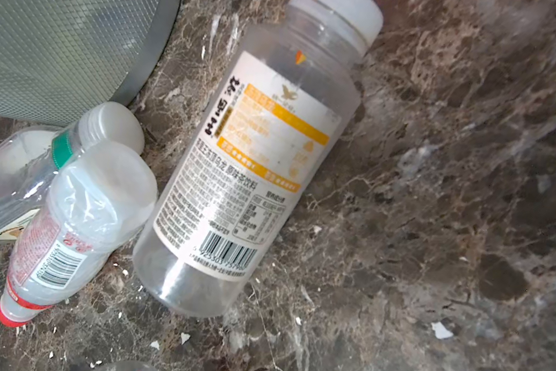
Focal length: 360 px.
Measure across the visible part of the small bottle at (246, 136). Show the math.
Actual size ~ 5.1 cm
Opposite edges: (206, 115), (313, 172)
Size in pixels = sqrt((313 - 206)**2 + (172 - 115)**2) = 121 px
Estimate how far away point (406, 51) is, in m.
0.17
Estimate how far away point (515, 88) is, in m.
0.14
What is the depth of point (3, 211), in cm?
25.8
